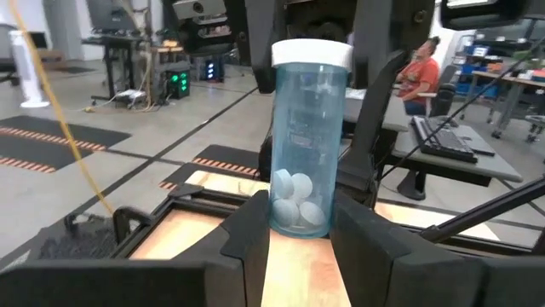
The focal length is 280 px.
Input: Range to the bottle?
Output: ~8.3 cm
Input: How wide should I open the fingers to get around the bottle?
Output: ~2.3 cm
